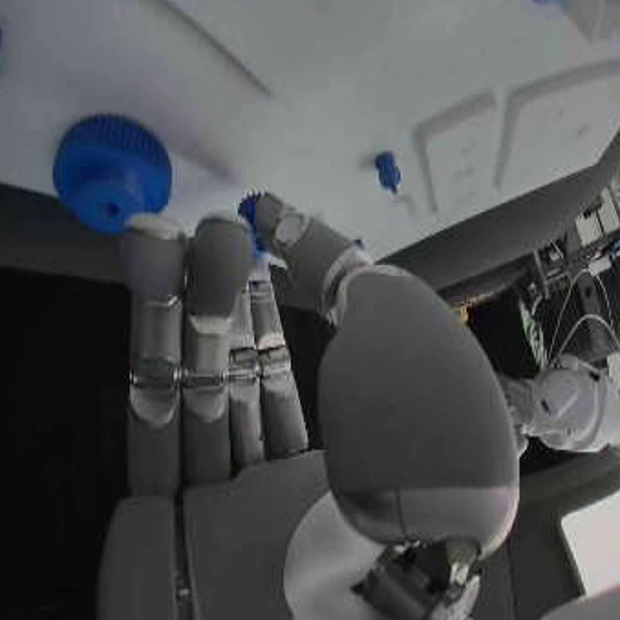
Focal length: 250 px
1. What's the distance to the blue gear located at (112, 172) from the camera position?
8.0 centimetres, roughly.
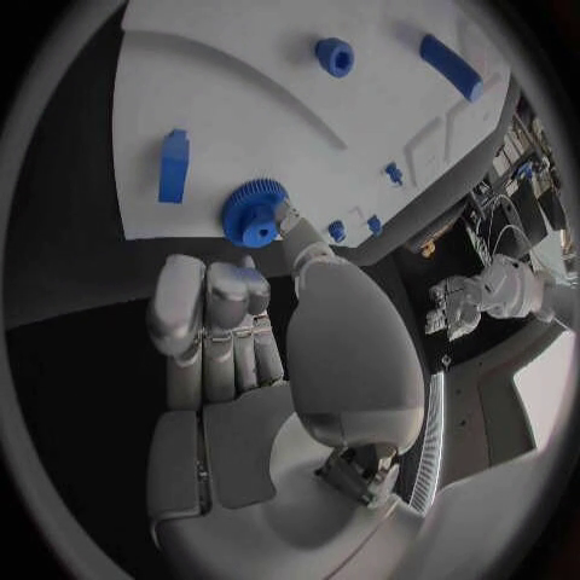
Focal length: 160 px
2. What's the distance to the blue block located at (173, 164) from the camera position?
5.2 centimetres, roughly.
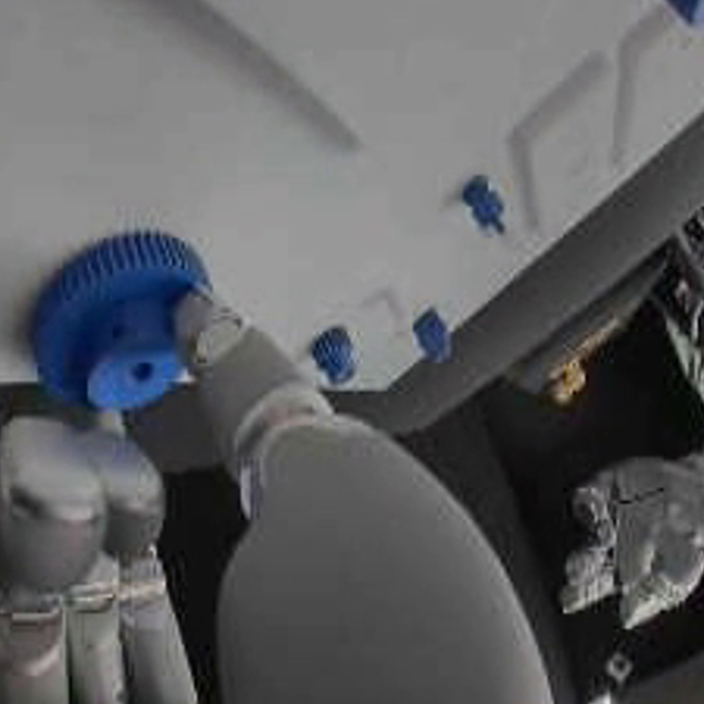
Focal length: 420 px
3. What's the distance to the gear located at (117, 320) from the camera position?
10.6 centimetres, roughly.
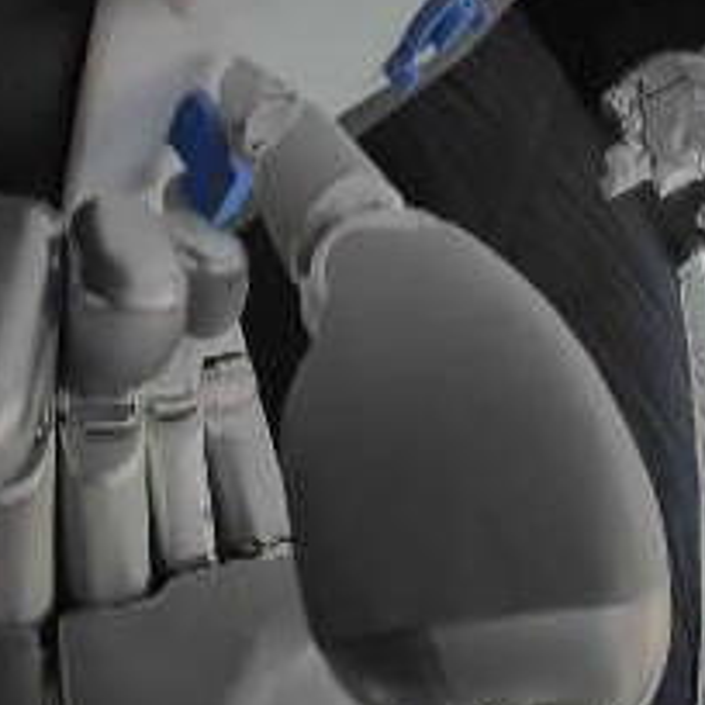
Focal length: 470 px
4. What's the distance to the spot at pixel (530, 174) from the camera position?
150.3 centimetres, roughly.
